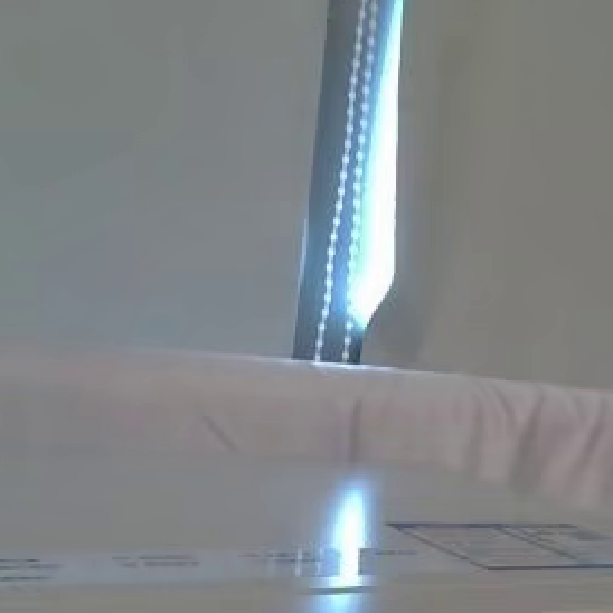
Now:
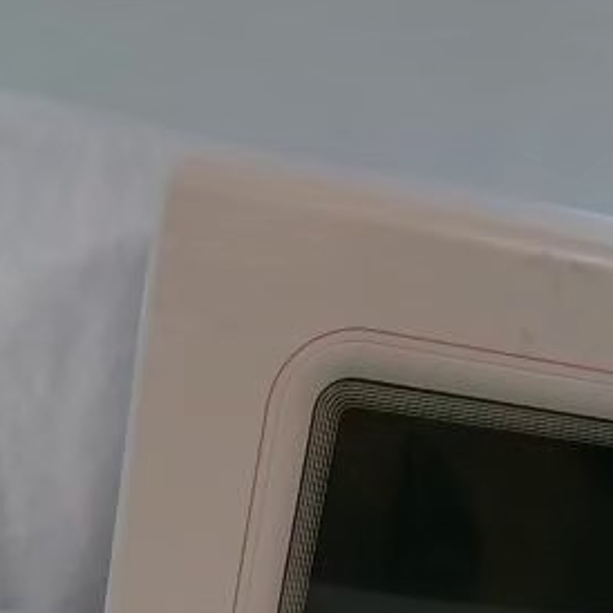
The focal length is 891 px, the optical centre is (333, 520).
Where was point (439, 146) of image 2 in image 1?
[42, 259]
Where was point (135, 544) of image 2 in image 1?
out of view
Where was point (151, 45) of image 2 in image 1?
out of view
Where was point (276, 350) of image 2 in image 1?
out of view
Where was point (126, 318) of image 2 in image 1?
out of view
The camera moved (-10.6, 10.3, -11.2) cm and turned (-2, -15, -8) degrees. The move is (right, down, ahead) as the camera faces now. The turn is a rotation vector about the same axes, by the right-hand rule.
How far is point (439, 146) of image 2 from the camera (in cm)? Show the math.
Same point in image 1: (42, 259)
Lens distortion: small
Without the rotation = (42, 259) rotated by (2, 15, 8) degrees = (322, 216)
Shift in x = 322 - 439 = -117 px
Pixels from centre = 322 - 333 = -11 px
Depth = (focal length × move right - pixels from centre × move ahead) / shift = (891 × (-10.6) - (-11) × (-11.2)) / (-117) = (-9444.6 - 123.2) / (-117) = -9567.8 / (-117) = 81.8 cm
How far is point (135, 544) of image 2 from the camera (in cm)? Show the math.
Same point in image 1: out of view, so can't triangulate
Depth ≈ 27.2 cm
